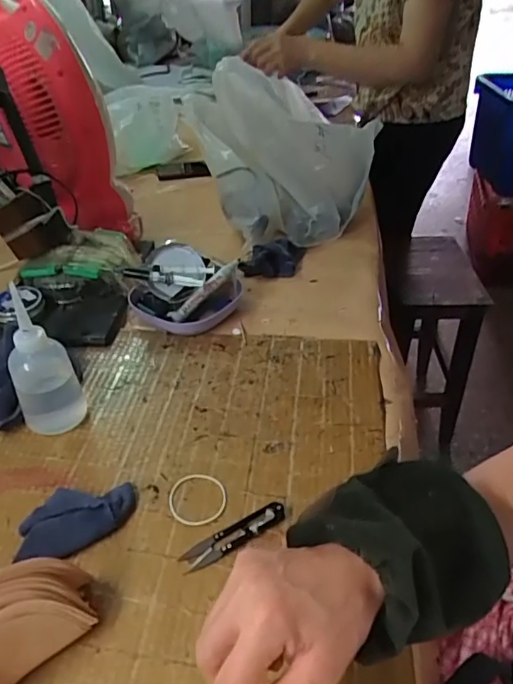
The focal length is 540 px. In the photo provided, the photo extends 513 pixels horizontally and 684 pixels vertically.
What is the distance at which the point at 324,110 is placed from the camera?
151.0 centimetres

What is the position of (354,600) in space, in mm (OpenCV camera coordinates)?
(56, 148, 311)

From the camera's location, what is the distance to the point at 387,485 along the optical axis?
398 mm

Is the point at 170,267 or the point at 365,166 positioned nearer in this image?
the point at 170,267

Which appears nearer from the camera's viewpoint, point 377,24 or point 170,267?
point 170,267

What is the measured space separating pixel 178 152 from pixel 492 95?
4.763 feet

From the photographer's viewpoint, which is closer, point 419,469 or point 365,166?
point 419,469

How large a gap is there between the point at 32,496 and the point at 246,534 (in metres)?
0.215

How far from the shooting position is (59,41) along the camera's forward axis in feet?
2.725

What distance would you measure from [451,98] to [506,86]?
46.43 inches

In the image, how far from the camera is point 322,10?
1.465m

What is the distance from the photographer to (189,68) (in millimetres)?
1935

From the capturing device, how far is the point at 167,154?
52.10 inches

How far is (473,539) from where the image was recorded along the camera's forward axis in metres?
0.350

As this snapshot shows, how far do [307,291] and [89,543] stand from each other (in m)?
0.471

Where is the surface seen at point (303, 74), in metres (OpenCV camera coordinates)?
(0.156, -0.885, 1.792)

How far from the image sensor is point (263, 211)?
2.873ft

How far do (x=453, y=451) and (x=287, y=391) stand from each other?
44.07 inches

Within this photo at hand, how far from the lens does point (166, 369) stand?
0.668 metres

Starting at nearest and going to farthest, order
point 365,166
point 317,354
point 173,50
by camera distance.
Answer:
point 317,354
point 365,166
point 173,50

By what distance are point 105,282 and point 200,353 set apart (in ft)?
0.605

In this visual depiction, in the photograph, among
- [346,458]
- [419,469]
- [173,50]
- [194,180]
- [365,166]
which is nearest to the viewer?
[419,469]

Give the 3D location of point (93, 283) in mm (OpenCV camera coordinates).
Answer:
(-228, -82, 757)
